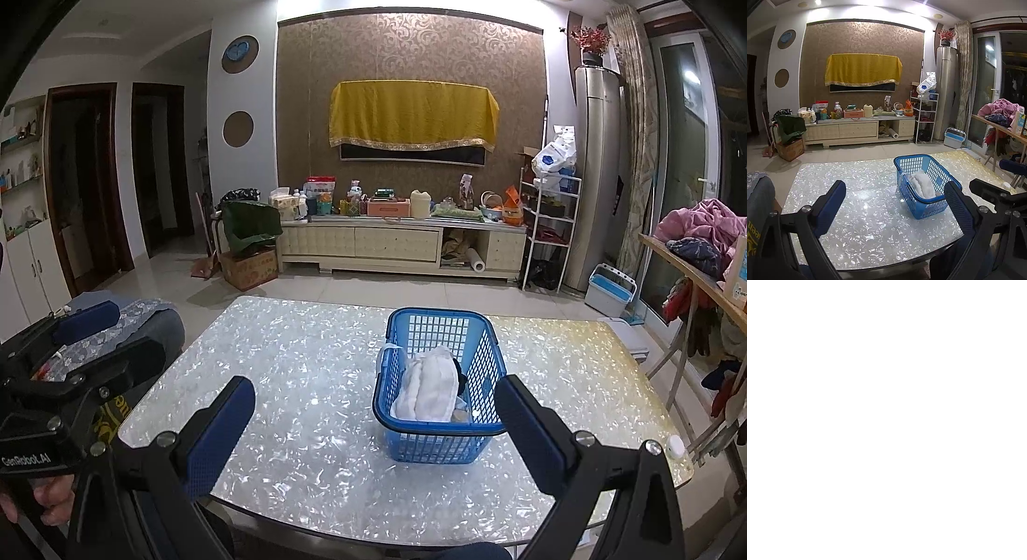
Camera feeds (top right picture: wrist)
**Question:** What's the depth to pixel x=933, y=100, in feet?
**Answer:** 6 feet

**Question:** Work out how far pixel x=997, y=177 is from the camera's viewpoint. (Unit: feet)
**Answer:** 2 feet

**Question:** How much distance separates the camera from pixel x=855, y=85, in feet?
**Answer:** 6 feet

**Question:** What's the range from the camera to pixel x=840, y=76, in feet?
**Answer:** 6 feet

**Question:** How far is pixel x=982, y=106 from me, looking through this camera, in feet?
**Answer:** 6 feet

**Question:** In three-dimensional space, how far apart are pixel x=933, y=100 and pixel x=812, y=118, in feet?
**Answer:** 6 feet

